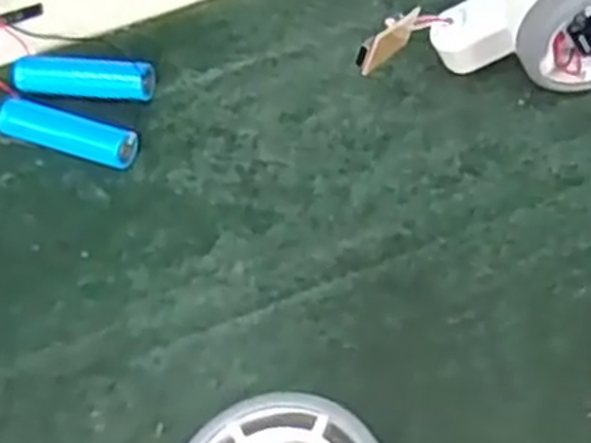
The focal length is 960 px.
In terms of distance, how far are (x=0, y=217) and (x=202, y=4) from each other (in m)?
0.115

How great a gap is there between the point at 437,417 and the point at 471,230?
0.067 m

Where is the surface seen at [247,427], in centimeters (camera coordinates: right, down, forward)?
(-1.2, 5.5, 26.8)

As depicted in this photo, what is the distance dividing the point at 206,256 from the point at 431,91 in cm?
10.4

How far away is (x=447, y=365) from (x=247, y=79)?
0.457 feet

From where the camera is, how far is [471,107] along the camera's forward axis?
359 millimetres

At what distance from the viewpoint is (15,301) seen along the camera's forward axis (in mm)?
354

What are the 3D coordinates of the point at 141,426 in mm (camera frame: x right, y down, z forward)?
(-48, 66, 325)

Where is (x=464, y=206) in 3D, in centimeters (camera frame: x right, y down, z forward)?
(6.1, -0.5, 34.0)

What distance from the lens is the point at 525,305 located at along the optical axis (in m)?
0.319

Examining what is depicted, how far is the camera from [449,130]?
1.166 ft

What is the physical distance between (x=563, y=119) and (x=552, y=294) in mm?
71

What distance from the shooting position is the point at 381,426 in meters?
0.310

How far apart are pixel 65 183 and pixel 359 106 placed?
4.40 inches

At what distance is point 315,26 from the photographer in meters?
0.387

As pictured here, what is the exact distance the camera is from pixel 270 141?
0.367 metres

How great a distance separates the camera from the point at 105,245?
35.8cm

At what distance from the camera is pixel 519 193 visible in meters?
0.340
